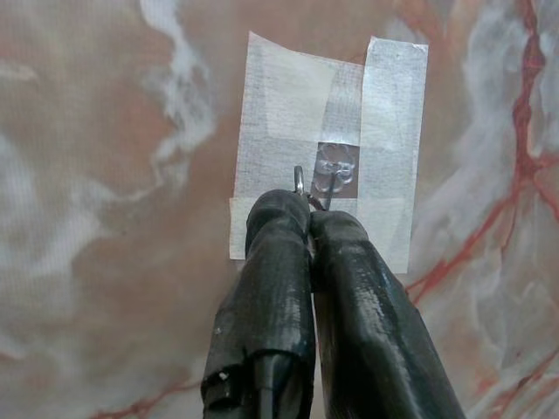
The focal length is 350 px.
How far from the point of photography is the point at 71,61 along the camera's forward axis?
11.8 cm

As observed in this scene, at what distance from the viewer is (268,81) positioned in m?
0.137

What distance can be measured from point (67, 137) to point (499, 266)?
0.774 ft

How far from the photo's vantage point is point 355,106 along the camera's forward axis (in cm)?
15.0

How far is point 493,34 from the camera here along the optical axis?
16.6cm

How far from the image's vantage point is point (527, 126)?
188 mm

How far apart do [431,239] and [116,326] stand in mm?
156

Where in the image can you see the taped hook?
[335, 175]

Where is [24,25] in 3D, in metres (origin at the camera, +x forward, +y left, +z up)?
(0.112, 0.078, 0.055)

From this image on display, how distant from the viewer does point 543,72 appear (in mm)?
182

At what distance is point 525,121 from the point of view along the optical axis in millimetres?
187

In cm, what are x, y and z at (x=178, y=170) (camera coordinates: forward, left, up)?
(13.5, 3.6, 1.2)

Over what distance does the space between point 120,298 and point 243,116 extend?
0.286 ft

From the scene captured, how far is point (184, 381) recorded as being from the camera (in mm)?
161

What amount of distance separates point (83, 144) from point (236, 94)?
2.26 inches

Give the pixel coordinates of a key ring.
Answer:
(300, 182)

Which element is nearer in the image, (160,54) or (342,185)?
(160,54)

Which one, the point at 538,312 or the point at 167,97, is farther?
the point at 538,312

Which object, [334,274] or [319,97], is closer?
[334,274]
